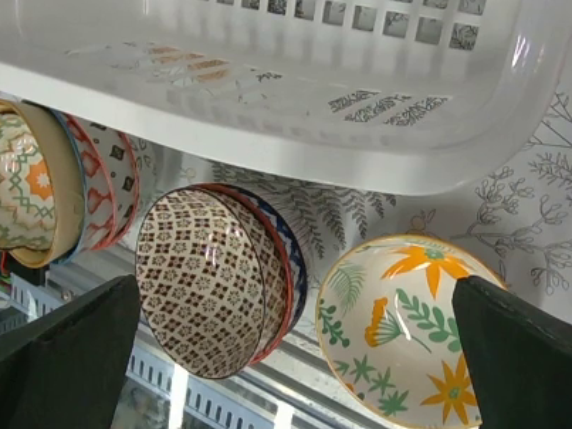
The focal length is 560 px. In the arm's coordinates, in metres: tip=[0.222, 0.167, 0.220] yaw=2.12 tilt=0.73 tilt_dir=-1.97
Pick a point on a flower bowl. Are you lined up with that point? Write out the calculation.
Flower bowl: at (409, 334)
Where the gripper would land if it went straight down: (383, 200)
Error right in the picture ~ -0.025 m (measured in the arm's xy plane; from this camera angle, the point appears right of the landing spot)
Error up in the picture ~ -0.134 m
Picture right, in the arm's axes = (cos(yaw), sin(yaw)) = (cos(2.12), sin(2.12)) = (-0.522, 0.853)
Picture up, in the arm's axes = (-sin(yaw), cos(yaw)) = (-0.853, -0.522)
Move = error right * picture right + error up * picture up = -0.025 * (-0.522, 0.853) + (-0.134) * (-0.853, -0.522) = (0.127, 0.049) m
New position = tip + move = (0.222, 0.167) + (0.127, 0.049) = (0.349, 0.216) m
Distance to move = sqrt(0.127**2 + 0.049**2) = 0.136 m
Lined up (within 0.02 m)? 0.136 >= 0.02, so no
